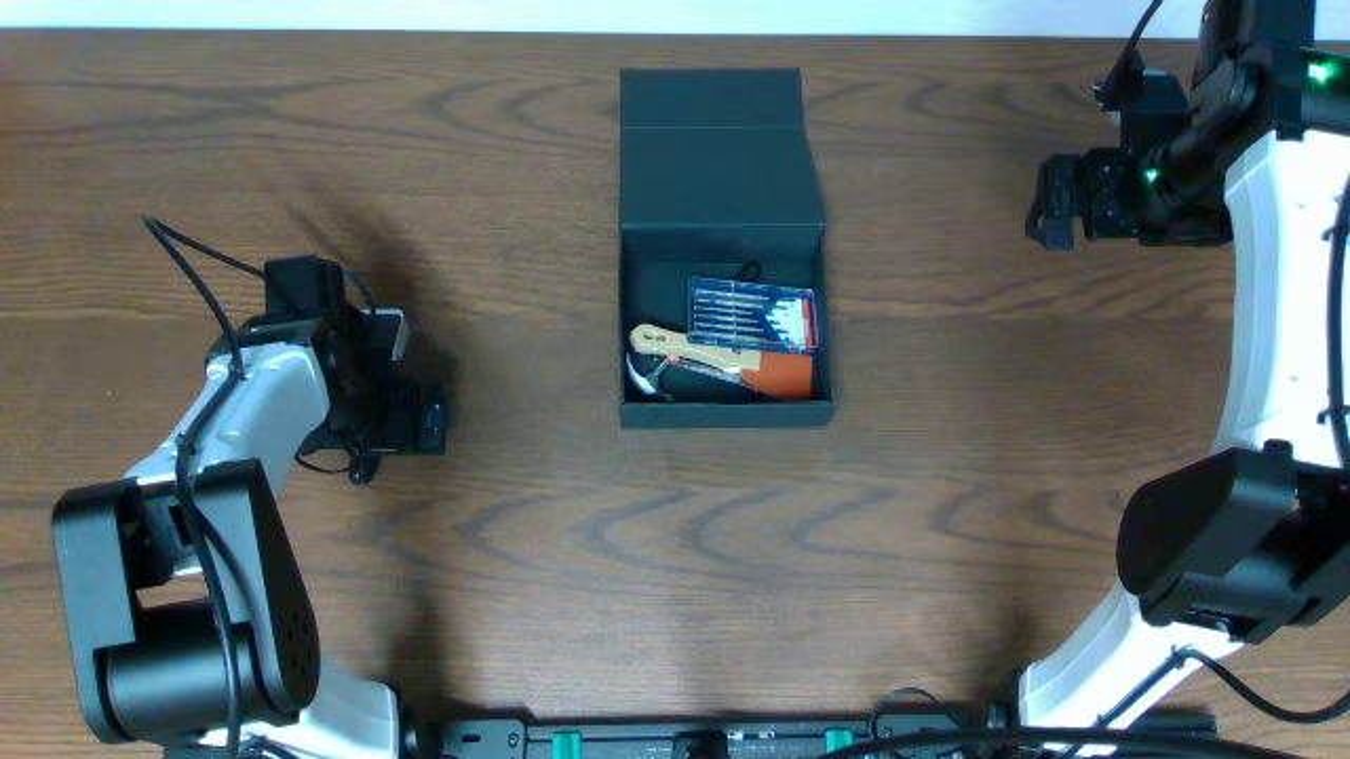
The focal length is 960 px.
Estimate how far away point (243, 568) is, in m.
0.45
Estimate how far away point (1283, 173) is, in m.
0.49
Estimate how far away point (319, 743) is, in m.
0.57
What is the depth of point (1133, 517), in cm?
54.1
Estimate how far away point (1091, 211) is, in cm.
67.9
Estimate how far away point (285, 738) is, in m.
0.54
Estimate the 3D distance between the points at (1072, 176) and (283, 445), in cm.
57.0
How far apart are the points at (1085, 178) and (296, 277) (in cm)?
58.3
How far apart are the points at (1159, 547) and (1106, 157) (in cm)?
31.0
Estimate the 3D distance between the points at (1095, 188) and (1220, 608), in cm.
31.0
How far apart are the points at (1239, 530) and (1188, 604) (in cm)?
6.9
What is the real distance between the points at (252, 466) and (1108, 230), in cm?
57.2
